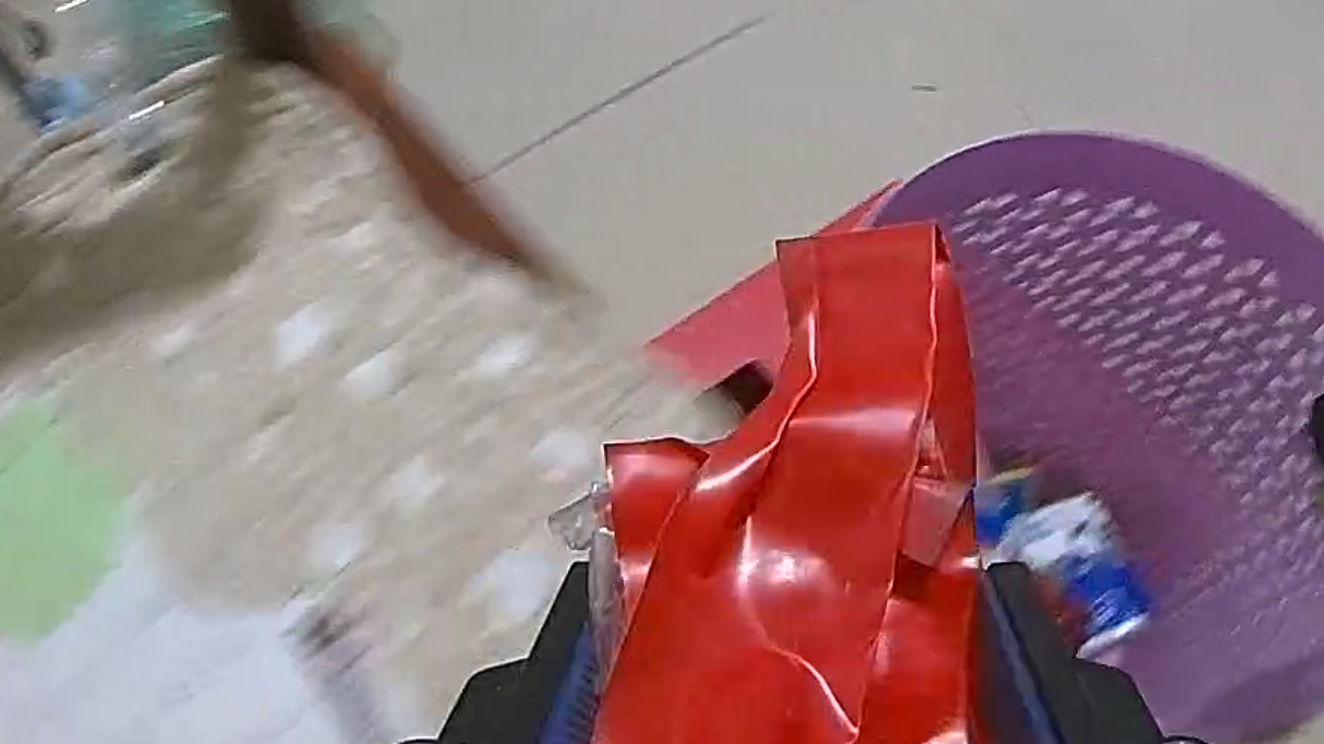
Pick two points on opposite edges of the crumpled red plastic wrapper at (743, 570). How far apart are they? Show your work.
Actual size ≈ 4.9 cm
Edge pixels: (594, 584), (978, 548)
Apparent size = √((978 − 594)² + (584 − 548)²) = 386 px
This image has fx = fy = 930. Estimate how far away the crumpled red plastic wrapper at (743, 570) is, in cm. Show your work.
Distance from the camera = focal length × actual size ÷ apparent size = 930 × 4.9 ÷ 386 = 11.8 cm
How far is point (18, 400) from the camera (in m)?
0.221
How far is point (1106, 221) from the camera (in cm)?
34.6
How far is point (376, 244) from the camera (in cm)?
24.7
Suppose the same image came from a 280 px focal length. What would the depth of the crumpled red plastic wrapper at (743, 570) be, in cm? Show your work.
Distance from the camera = focal length × actual size ÷ apparent size = 280 × 4.9 ÷ 386 = 3.6 cm
